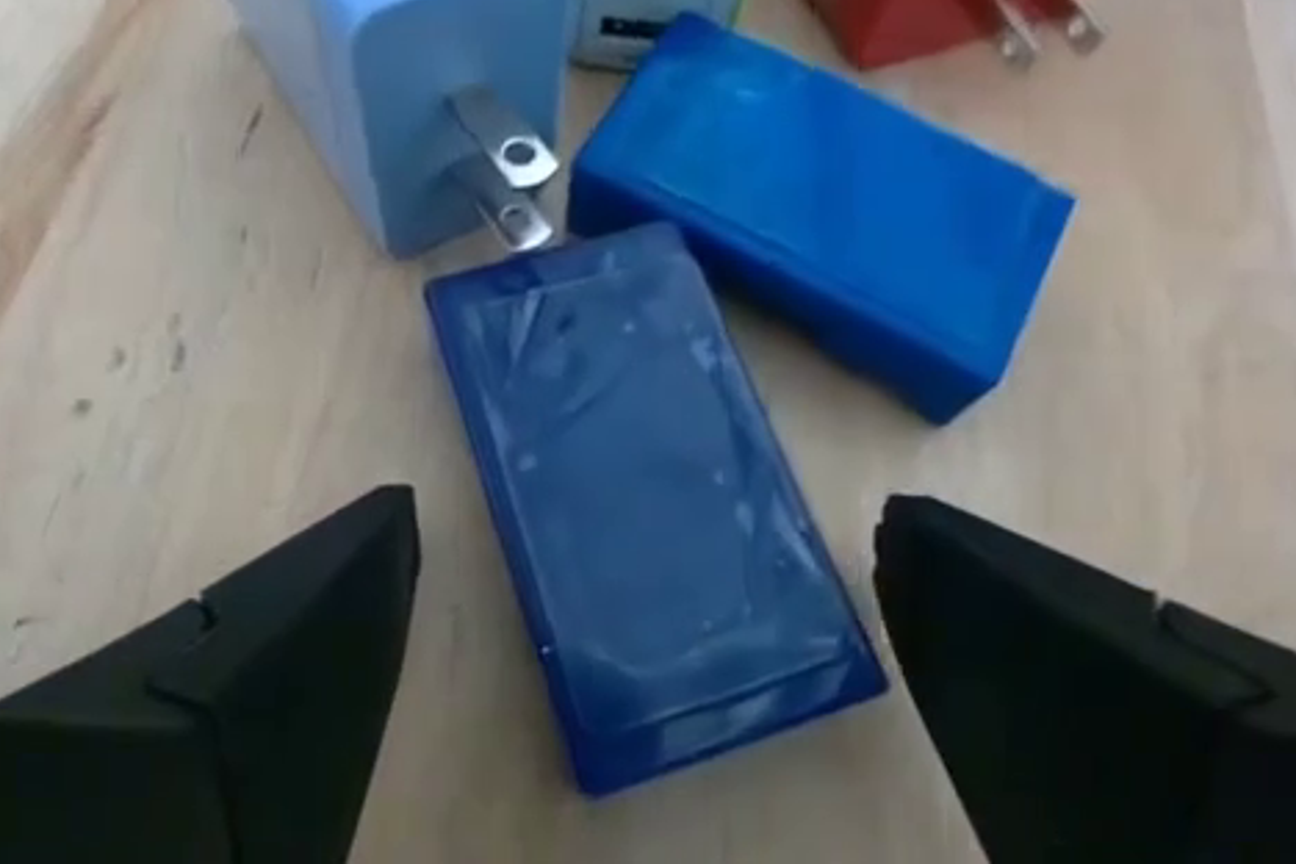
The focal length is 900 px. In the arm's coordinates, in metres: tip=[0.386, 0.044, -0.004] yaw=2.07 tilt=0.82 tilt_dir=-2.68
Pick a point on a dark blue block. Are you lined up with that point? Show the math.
Dark blue block: pixel (649, 494)
Going straight down, the gripper lands at: (639, 521)
Gap right in the image ≈ -0.001 m
Gap up in the image ≈ 0.000 m
Image right, in the arm's axes = (cos(yaw), sin(yaw)) = (cos(2.07), sin(2.07)) = (-0.479, 0.878)
Image up, in the arm's axes = (-sin(yaw), cos(yaw)) = (-0.878, -0.479)
Move = gap right × image right + gap up × image up = -0.001 × (-0.479, 0.878) + 0.000 × (-0.878, -0.479) = (0.000, -0.001) m
Target = tip + move = (0.386, 0.044) + (0.000, -0.001) = (0.386, 0.043) m
Length of the move = √(0.000² + (-0.001)²) = 0.001 m
Lined up (within 0.02 m)? 0.001 < 0.02, so yes
